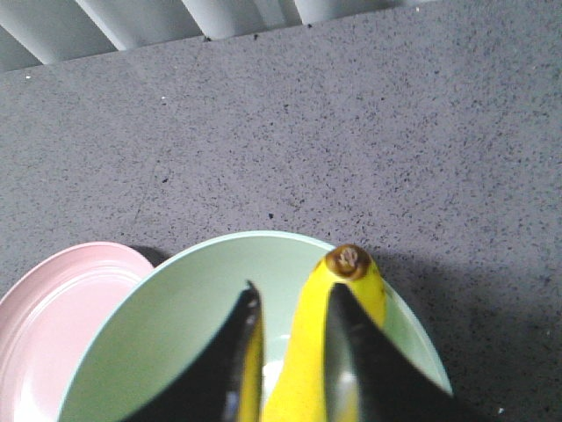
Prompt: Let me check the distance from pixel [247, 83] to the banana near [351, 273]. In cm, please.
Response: Estimated: 32.8 cm.

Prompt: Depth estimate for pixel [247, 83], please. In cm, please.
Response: 45.2 cm, roughly.

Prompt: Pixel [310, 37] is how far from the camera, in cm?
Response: I'd say 45.2 cm.

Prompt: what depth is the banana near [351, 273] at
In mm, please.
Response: Estimated at 168 mm.

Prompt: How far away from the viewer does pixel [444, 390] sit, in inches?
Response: About 2.7 in.

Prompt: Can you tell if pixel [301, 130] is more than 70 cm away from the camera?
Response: No.

